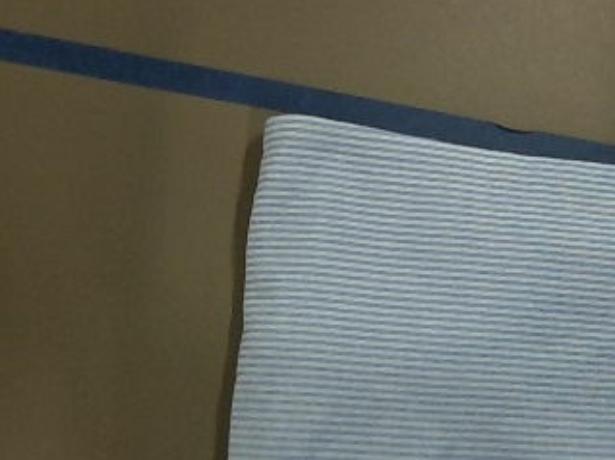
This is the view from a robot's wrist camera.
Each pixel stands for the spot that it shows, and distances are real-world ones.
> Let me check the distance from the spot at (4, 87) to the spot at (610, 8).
The spot at (4, 87) and the spot at (610, 8) are 20.2 cm apart.
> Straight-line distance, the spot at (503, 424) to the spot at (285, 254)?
The segment joining the spot at (503, 424) and the spot at (285, 254) has a length of 8.5 cm.
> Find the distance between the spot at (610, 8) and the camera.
In camera coordinates, the spot at (610, 8) has a depth of 31.3 cm.
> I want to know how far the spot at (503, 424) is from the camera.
Seen from the camera, the spot at (503, 424) lies at a depth of 27.1 cm.
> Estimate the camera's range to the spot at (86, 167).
From the lens, the spot at (86, 167) is about 28.2 cm away.
